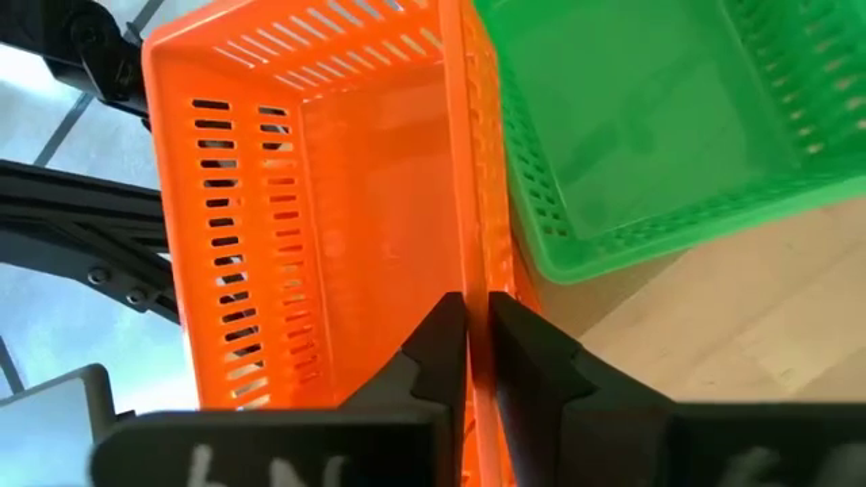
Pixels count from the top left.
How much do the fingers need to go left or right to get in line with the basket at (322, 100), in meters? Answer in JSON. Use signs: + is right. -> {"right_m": -0.060}
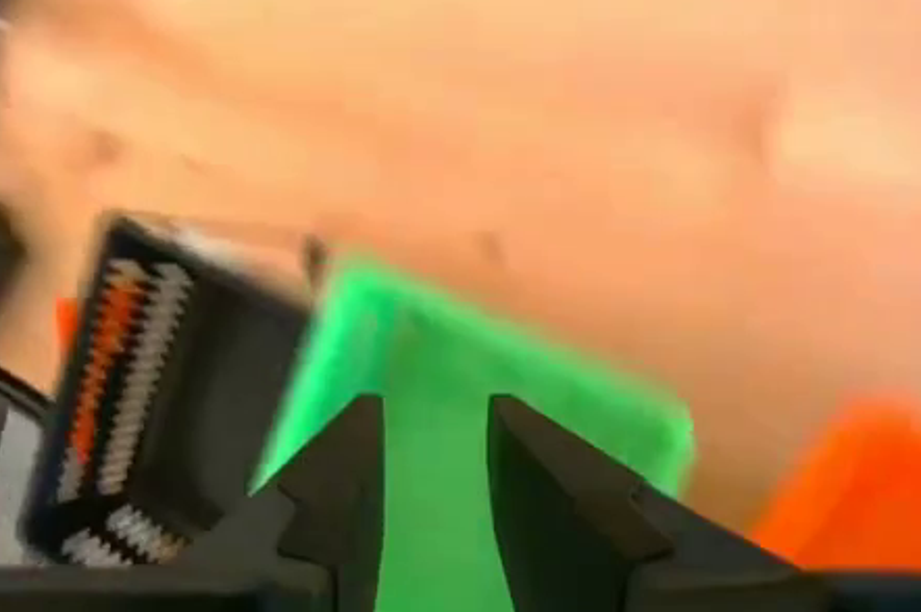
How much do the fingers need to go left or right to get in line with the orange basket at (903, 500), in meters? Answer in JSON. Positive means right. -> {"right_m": 0.241}
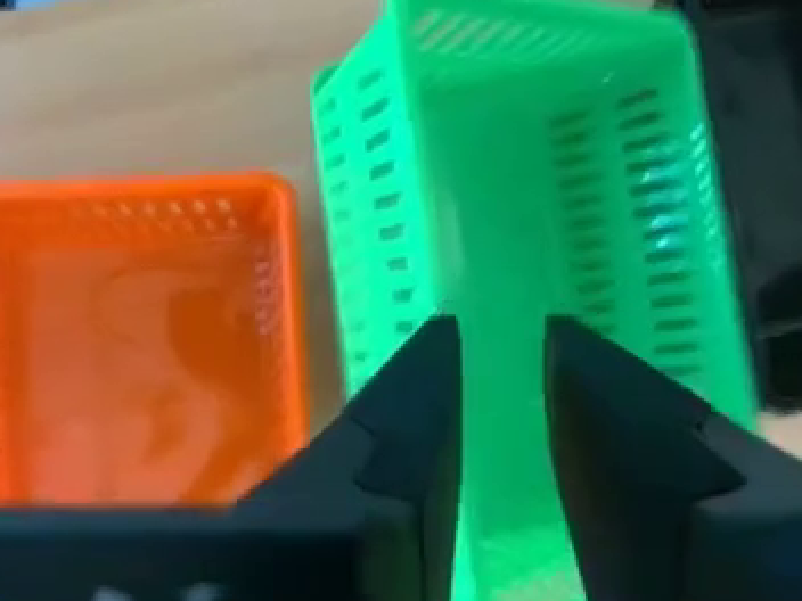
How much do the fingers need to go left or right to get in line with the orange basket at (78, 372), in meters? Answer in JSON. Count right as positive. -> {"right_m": -0.126}
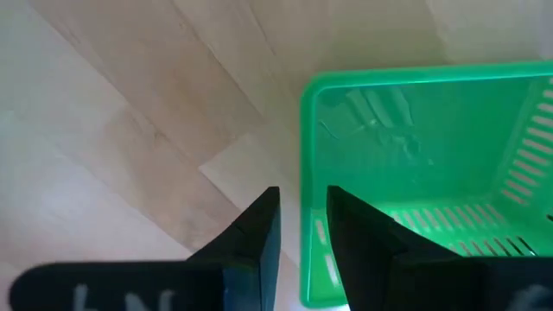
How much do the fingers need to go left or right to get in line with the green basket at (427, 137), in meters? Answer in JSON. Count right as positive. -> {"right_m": 0.077}
